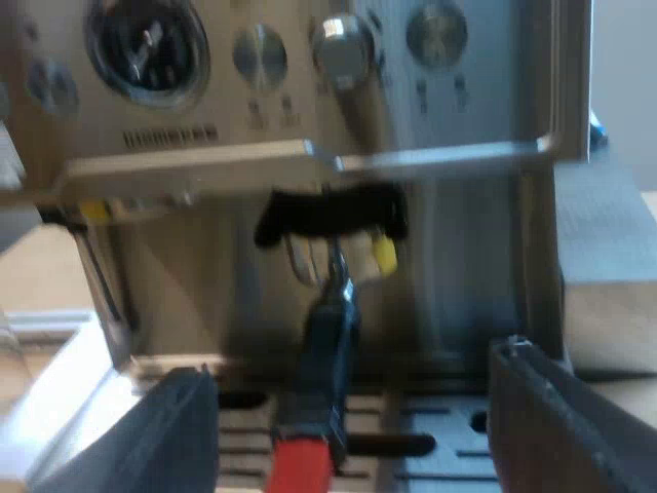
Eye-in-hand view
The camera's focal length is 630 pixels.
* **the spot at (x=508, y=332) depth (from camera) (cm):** 39.4
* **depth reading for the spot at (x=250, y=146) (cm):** 24.1
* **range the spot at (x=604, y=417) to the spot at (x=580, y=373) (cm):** 40.0
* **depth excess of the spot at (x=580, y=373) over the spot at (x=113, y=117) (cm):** 20.9
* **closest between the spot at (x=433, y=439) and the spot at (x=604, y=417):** spot at (x=604, y=417)
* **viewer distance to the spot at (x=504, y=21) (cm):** 20.4
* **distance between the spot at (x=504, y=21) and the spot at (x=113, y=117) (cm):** 14.8
